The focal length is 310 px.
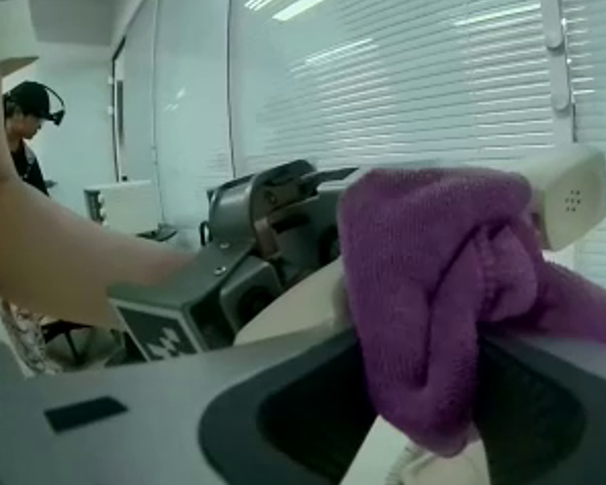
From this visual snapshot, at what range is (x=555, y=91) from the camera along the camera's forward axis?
337 millimetres

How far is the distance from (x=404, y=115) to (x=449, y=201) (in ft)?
1.989

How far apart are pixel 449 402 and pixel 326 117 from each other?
2.610ft

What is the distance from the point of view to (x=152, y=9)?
6.213 feet

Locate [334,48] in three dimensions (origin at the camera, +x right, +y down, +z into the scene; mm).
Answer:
(53, -495, 703)

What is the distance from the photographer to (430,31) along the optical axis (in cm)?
49.0

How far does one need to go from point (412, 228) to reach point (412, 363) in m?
0.040

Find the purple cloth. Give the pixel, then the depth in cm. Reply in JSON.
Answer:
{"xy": [428, 289], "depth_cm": 8.6}

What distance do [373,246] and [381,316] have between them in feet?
0.067

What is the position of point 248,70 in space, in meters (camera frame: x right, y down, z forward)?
(-0.226, -0.586, 1.026)

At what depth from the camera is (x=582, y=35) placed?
28.4 cm

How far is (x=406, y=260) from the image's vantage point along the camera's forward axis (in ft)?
0.281

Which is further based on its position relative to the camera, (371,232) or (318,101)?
(318,101)

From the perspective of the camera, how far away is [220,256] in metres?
0.158

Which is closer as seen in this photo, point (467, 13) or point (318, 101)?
point (467, 13)

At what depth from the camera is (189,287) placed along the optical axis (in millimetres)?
140

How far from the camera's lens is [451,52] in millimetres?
473

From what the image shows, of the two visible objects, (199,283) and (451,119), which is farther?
(451,119)
